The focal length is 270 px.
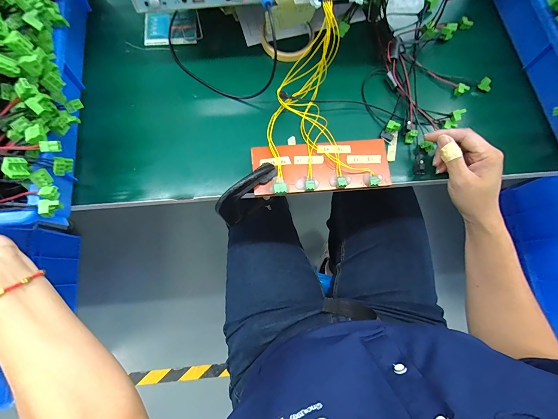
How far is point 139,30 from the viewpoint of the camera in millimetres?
440

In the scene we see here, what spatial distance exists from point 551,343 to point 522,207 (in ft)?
2.503

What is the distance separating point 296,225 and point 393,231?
1.992ft

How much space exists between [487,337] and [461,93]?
375mm

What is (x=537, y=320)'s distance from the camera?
1.141ft

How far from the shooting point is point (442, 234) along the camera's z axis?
0.761 metres

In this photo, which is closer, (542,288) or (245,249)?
(245,249)

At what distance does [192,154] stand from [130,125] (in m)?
0.108

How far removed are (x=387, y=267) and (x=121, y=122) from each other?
1.689 ft

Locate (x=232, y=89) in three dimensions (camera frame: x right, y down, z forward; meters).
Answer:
(-0.074, -0.190, 0.424)

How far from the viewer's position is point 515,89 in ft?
1.414

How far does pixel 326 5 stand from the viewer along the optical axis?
12.51 inches

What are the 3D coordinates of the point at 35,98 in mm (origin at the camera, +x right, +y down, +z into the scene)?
(-243, -111, 268)

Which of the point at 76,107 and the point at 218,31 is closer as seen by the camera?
the point at 76,107

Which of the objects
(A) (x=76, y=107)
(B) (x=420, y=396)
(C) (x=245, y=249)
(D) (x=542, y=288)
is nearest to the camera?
(B) (x=420, y=396)

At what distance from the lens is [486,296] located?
382 millimetres

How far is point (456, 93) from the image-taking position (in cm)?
43.1

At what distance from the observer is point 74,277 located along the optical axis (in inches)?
39.57

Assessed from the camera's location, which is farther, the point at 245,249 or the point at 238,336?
the point at 245,249

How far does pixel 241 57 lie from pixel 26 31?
264mm

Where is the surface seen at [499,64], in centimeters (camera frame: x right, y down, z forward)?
(36.0, -23.7, 43.8)

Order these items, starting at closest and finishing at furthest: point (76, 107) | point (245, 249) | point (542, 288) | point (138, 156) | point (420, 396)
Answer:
point (420, 396), point (76, 107), point (138, 156), point (245, 249), point (542, 288)

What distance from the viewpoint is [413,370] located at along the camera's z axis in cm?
23.4
